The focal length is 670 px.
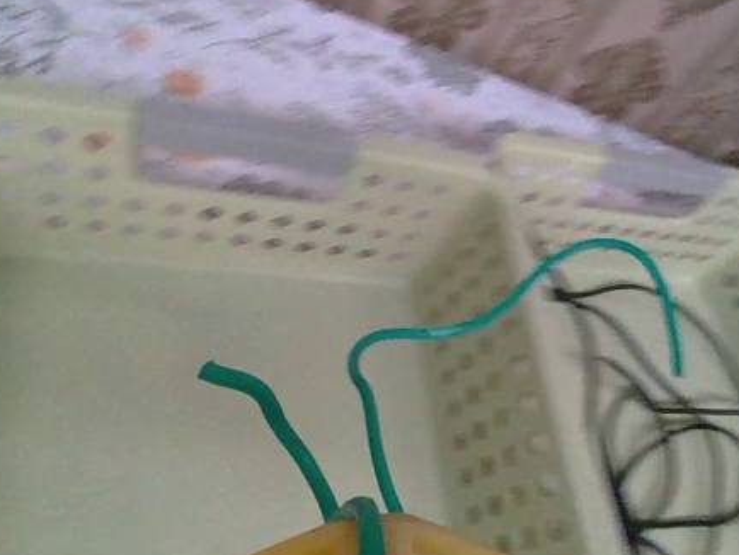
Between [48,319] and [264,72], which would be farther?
[264,72]

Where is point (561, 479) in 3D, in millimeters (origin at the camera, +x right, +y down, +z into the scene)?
(64, 68, 219)

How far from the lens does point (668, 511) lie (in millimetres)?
318

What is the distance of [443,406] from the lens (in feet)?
0.956

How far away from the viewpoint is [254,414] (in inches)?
10.58

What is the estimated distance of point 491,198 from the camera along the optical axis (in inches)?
10.82

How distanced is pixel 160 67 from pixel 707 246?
0.318 m

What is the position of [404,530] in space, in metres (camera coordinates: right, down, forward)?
(0.004, 0.033, 0.084)

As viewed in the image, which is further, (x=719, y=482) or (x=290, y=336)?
(x=719, y=482)

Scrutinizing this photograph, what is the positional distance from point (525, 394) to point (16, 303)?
0.651 ft

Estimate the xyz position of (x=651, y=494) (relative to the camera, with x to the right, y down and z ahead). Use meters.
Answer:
(0.138, 0.106, 0.320)

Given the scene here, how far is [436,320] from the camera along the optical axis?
0.305m

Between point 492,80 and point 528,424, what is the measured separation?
28.8 cm

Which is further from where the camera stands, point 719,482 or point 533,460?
point 719,482

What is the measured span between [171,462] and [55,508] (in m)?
0.042

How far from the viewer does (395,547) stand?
0.079 metres

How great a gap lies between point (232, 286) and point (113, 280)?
5.0 cm

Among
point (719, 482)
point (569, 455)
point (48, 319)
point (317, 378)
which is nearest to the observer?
point (569, 455)

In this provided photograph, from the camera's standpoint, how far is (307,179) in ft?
0.870

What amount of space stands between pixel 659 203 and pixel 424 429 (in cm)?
16.7

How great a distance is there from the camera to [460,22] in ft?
1.475

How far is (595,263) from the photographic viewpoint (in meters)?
0.374

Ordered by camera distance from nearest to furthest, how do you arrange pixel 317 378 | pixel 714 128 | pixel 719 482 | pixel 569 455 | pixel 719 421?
pixel 569 455
pixel 317 378
pixel 719 482
pixel 719 421
pixel 714 128
